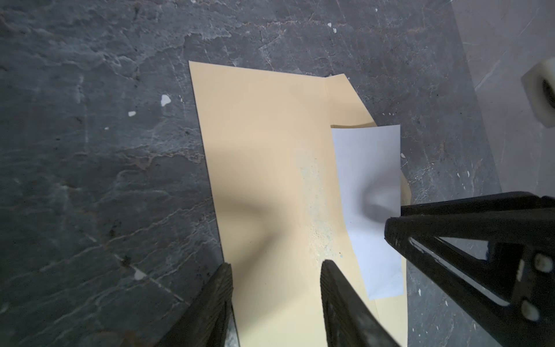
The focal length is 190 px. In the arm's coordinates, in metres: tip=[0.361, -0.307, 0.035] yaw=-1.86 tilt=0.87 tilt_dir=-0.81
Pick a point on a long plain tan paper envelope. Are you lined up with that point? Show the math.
Long plain tan paper envelope: pixel (264, 116)
Where the gripper would land, going straight down: (257, 268)
Error right in the image ~ 0.003 m
Error up in the image ~ 0.088 m
Image right, in the arm's axes = (cos(yaw), sin(yaw)) = (cos(-1.86), sin(-1.86)) = (-0.285, -0.958)
Image up, in the arm's axes = (-sin(yaw), cos(yaw)) = (0.958, -0.285)
Move = error right * image right + error up * image up = 0.003 * (-0.285, -0.958) + 0.088 * (0.958, -0.285) = (0.083, -0.028) m
New position = tip + move = (0.361, -0.307) + (0.083, -0.028) = (0.444, -0.335) m
Distance to move = sqrt(0.083**2 + (-0.028)**2) = 0.088 m
Lined up (within 0.02 m)? 0.088 >= 0.02, so no
